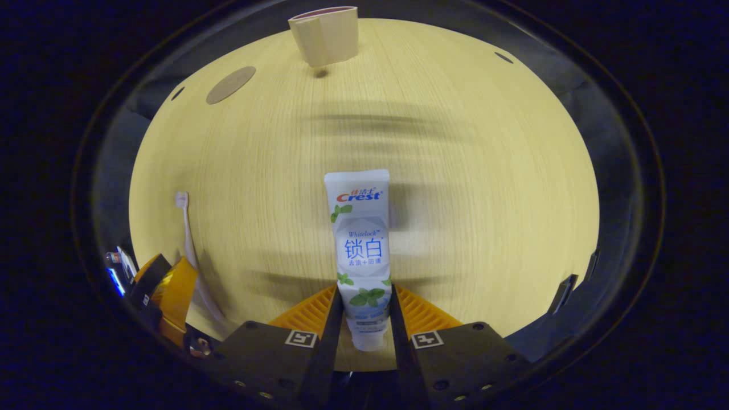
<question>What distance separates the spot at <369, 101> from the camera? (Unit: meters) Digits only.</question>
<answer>0.131</answer>
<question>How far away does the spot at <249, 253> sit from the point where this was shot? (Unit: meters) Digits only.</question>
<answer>0.135</answer>
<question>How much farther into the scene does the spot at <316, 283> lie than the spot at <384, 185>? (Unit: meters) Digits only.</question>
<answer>0.024</answer>
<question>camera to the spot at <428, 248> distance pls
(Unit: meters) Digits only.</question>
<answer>0.133</answer>
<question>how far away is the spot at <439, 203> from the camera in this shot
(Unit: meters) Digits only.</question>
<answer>0.132</answer>
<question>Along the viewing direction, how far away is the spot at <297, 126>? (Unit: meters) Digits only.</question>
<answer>0.132</answer>
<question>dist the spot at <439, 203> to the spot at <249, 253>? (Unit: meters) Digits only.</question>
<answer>0.159</answer>
